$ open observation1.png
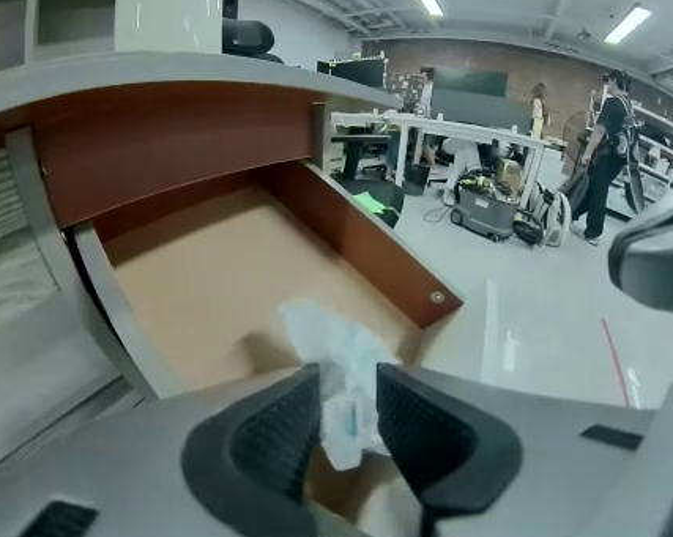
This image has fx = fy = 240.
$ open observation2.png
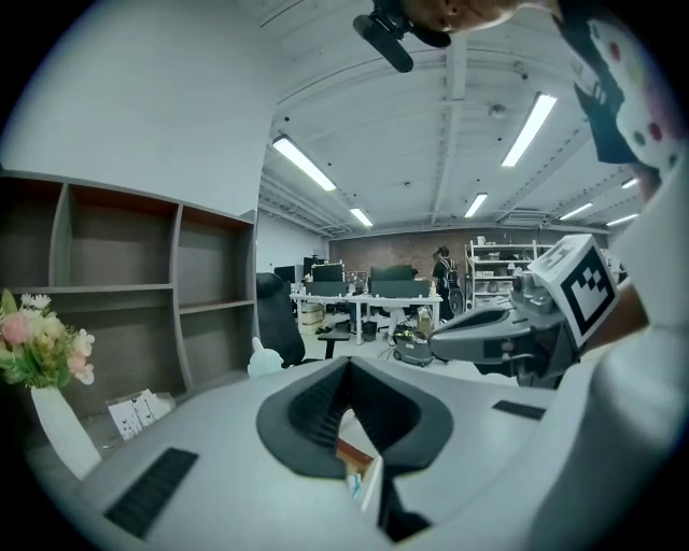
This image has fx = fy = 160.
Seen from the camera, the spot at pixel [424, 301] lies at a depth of 204 centimeters.
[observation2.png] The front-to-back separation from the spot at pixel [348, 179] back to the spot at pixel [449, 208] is 95 centimeters.
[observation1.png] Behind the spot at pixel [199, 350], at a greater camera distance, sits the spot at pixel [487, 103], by 128 centimeters.
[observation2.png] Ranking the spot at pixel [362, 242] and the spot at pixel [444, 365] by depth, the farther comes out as the spot at pixel [362, 242].
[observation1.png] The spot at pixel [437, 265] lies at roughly 141 centimeters from the camera.
